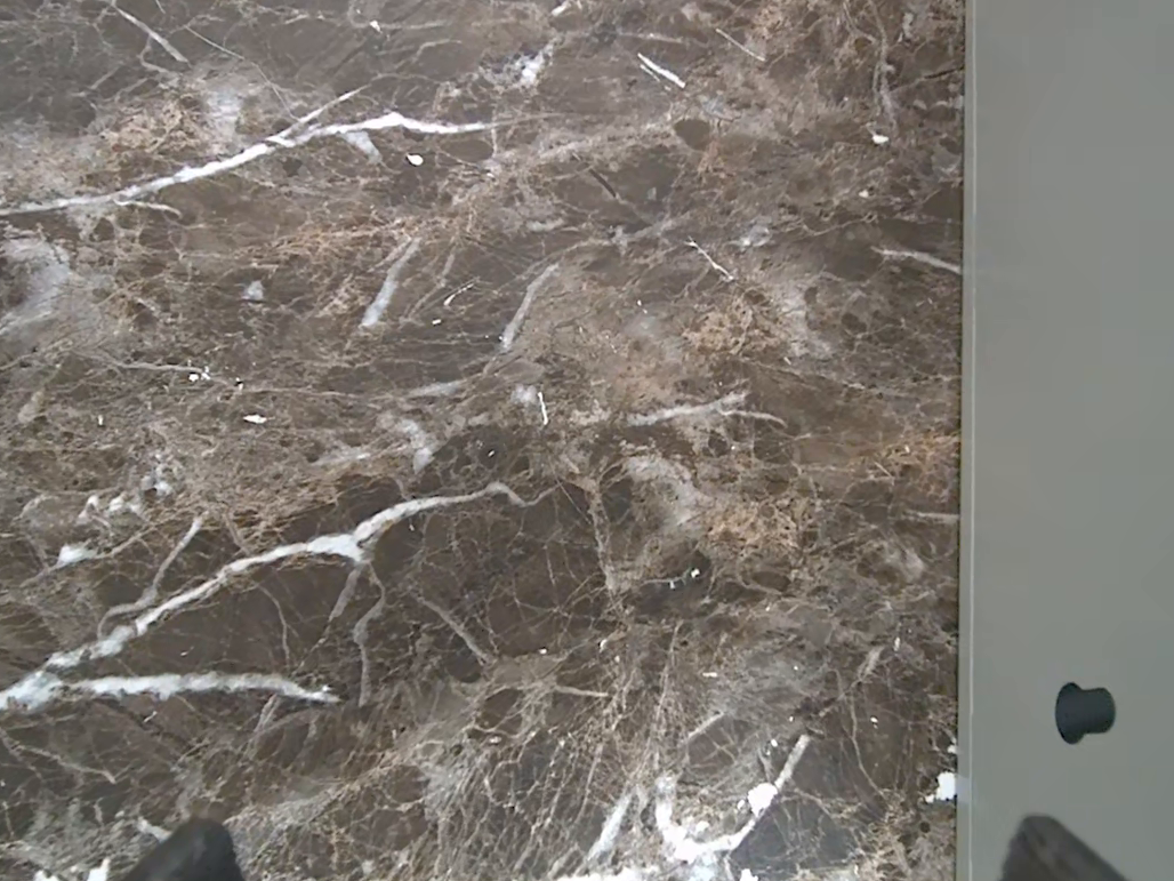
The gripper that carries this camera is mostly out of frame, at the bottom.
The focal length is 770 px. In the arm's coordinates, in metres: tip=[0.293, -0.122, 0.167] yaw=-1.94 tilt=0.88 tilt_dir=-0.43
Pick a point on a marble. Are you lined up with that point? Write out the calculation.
Marble: at (250, 250)
Where the gripper would land, going straight down: (568, 825)
Offset right in the image ≈ -0.128 m
Offset up in the image ≈ 0.191 m
Image right, in the arm's axes = (cos(yaw), sin(yaw)) = (cos(-1.94), sin(-1.94)) = (-0.361, -0.933)
Image up, in the arm's axes = (-sin(yaw), cos(yaw)) = (0.933, -0.361)
Move = offset right * image right + offset up * image up = -0.128 * (-0.361, -0.933) + 0.191 * (0.933, -0.361) = (0.224, 0.050) m
Target = tip + move = (0.293, -0.122) + (0.224, 0.050) = (0.517, -0.072) m
Distance to move = sqrt(0.224^2 + 0.050^2) = 0.230 m
Lined up (within 0.02 m)? 0.230 >= 0.02, so no
